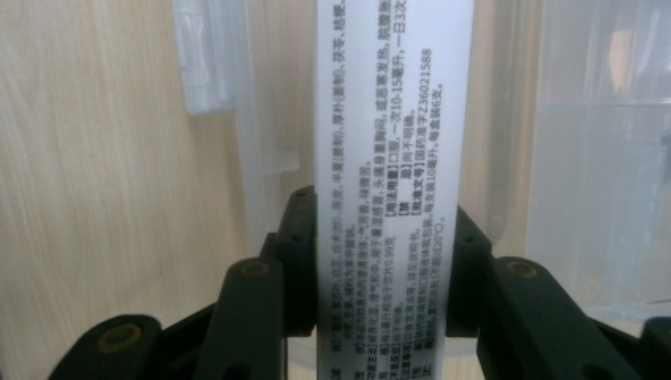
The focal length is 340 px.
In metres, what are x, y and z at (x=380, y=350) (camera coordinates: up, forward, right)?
(-0.036, 0.078, 0.011)

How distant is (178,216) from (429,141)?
23.0cm

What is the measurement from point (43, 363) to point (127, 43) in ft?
0.836

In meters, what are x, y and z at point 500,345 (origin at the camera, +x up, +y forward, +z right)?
(-0.029, 0.064, 0.032)

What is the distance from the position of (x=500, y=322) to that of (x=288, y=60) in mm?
215

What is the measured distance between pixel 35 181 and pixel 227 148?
0.433 feet

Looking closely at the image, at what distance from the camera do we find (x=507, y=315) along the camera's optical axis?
0.204 feet

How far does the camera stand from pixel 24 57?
0.709 feet

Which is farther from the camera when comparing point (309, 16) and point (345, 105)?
point (309, 16)

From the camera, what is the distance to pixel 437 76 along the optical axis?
0.064 metres

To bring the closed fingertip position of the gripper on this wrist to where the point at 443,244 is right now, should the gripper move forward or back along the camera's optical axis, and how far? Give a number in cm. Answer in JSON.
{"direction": "back", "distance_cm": 3.8}

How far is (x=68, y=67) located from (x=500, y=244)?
345 mm

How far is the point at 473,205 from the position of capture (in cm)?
28.0

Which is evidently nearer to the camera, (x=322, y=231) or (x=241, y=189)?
(x=322, y=231)

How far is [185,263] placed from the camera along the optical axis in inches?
10.35

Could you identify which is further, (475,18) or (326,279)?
(475,18)

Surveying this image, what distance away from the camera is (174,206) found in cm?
25.0

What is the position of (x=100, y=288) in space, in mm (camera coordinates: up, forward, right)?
(-75, 260, -178)

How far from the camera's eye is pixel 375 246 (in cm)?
7.1

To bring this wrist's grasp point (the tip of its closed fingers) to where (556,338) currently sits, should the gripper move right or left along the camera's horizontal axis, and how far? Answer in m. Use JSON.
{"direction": "right", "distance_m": 0.026}

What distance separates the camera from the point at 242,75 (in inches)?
9.21

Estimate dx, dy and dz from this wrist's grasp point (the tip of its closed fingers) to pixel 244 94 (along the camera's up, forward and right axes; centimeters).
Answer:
(7.5, 12.4, -7.1)

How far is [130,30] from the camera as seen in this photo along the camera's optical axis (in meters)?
0.220

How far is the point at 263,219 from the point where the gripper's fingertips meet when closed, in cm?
16.2

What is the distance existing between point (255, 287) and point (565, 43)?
0.966ft
